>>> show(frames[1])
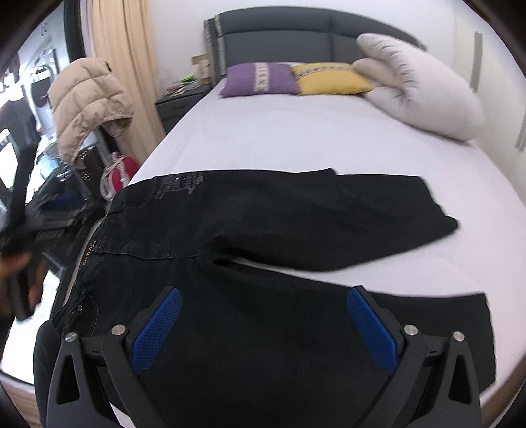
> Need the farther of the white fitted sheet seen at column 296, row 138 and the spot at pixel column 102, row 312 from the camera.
The white fitted sheet seen at column 296, row 138
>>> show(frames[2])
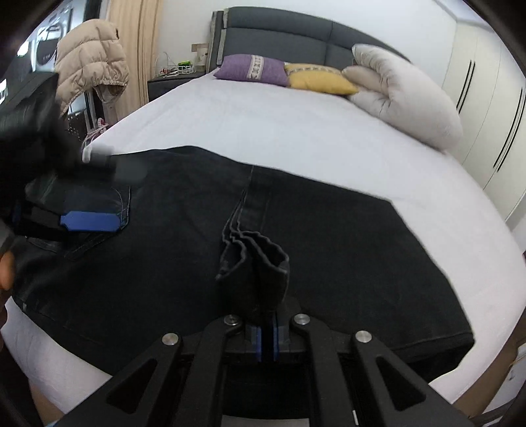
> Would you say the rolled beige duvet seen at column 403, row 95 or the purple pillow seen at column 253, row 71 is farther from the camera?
The purple pillow
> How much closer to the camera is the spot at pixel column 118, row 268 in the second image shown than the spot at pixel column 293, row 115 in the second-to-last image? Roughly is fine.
55 centimetres
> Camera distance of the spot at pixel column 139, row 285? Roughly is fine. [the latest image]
14 centimetres
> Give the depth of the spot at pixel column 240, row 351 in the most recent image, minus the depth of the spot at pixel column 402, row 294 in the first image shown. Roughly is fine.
-13 centimetres
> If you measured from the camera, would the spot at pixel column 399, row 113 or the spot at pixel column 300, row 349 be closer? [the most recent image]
The spot at pixel column 300, row 349
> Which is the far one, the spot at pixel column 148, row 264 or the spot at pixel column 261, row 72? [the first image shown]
The spot at pixel column 261, row 72
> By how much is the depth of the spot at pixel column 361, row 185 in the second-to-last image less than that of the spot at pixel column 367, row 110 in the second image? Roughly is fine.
56 centimetres
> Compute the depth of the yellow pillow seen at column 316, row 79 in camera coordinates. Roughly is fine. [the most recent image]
96 centimetres
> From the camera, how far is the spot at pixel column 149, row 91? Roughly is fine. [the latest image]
138 centimetres
